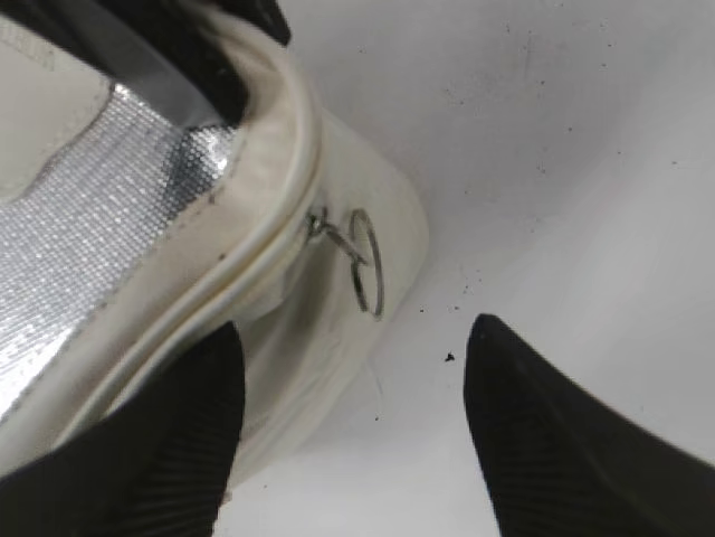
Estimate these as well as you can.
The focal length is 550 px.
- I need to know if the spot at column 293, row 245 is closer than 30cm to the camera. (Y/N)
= Y
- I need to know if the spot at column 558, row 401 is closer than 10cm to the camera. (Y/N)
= Y
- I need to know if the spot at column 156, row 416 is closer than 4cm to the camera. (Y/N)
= N
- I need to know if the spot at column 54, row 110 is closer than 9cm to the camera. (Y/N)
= N
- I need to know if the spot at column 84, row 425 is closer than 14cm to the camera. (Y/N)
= Y
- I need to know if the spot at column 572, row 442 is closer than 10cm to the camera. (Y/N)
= Y
